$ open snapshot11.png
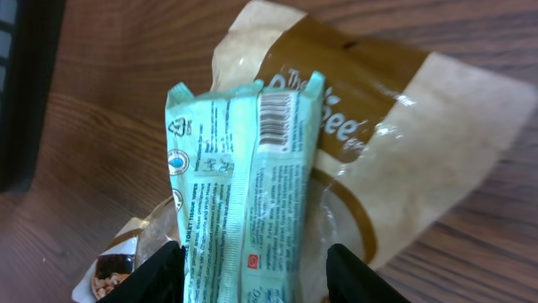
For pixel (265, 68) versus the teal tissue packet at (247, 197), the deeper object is pixel (265, 68).
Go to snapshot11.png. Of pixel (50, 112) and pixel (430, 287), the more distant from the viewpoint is pixel (50, 112).
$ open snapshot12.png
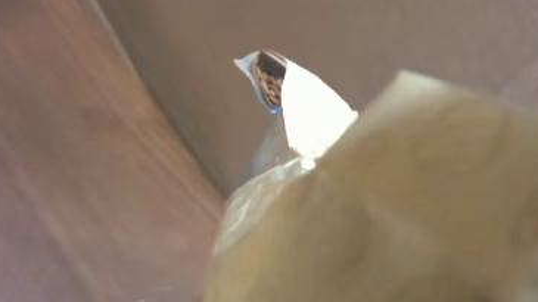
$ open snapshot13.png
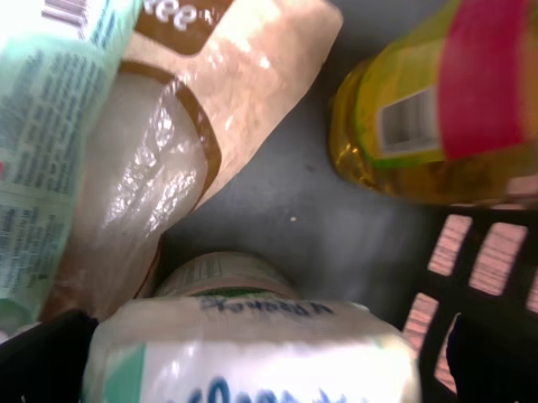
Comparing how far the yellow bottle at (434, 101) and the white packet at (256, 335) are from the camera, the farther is the yellow bottle.
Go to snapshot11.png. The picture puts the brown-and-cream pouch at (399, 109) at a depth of 0.122m.
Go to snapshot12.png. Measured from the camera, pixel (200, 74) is 0.513m away.
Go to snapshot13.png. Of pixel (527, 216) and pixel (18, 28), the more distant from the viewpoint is pixel (527, 216).
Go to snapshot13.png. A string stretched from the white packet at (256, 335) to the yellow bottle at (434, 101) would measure 0.075m.
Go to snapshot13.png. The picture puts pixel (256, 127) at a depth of 0.150m.
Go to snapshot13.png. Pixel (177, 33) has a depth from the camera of 0.130m.
